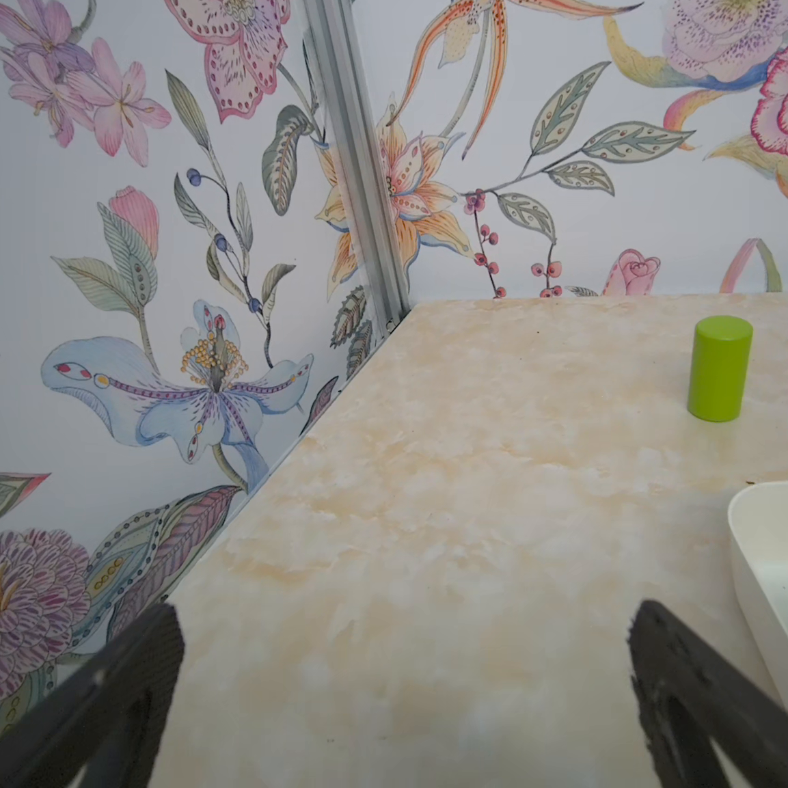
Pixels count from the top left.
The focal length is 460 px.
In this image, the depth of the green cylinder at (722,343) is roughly 270 mm.
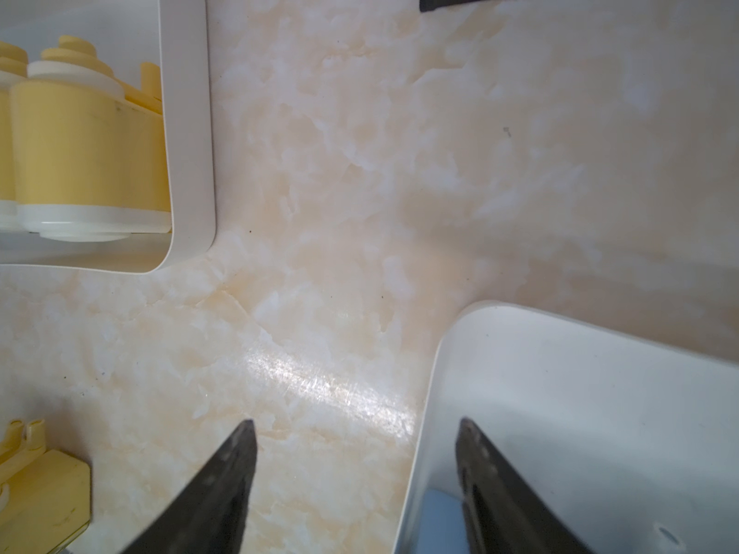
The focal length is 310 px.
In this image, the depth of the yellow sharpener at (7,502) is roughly 220 mm.
